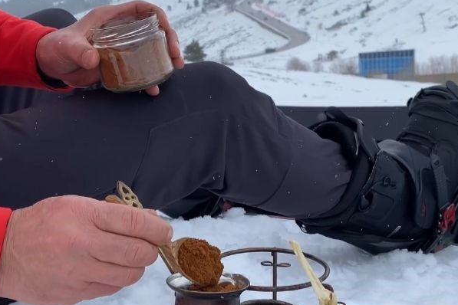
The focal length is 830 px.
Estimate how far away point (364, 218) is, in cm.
99.9
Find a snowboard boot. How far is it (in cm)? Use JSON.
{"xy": [412, 175], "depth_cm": 102.8}
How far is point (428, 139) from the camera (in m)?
1.16
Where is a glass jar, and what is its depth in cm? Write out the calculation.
Position in the image: (133, 54)
Endpoints: (101, 26), (163, 81)
Apparent span = sqrt((163 - 101)^2 + (81 - 26)^2) = 83 px
Physical span: about 8.0 cm
Distance from the camera = focal length * physical span / apparent span = 830 * 8.0 / 83 = 80.0 cm
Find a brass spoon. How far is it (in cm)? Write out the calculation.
Position in the image: (162, 249)
Endpoints: (118, 181), (191, 280)
Apparent span = sqrt((191 - 118)^2 + (280 - 181)^2) = 123 px
Physical span: about 10.2 cm
Distance from the camera = focal length * physical span / apparent span = 830 * 10.2 / 123 = 68.8 cm
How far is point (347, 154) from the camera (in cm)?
96.0
